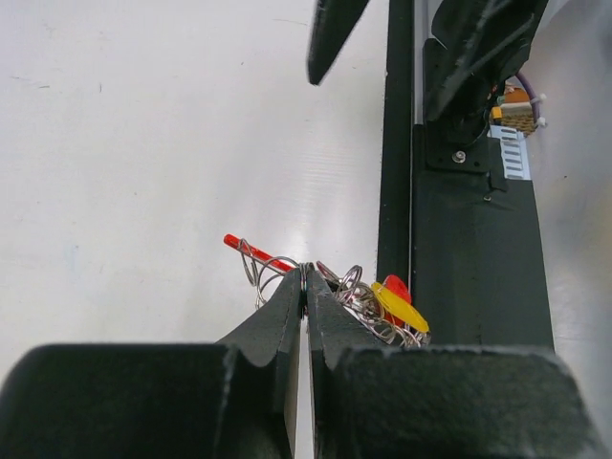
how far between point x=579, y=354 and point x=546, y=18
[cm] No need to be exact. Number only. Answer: 31
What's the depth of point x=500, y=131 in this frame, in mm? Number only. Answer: 435
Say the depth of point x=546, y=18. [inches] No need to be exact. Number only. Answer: 13
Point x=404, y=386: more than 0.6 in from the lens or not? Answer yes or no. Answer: Yes.
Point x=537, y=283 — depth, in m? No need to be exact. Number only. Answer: 0.36
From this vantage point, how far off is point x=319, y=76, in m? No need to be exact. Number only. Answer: 0.16
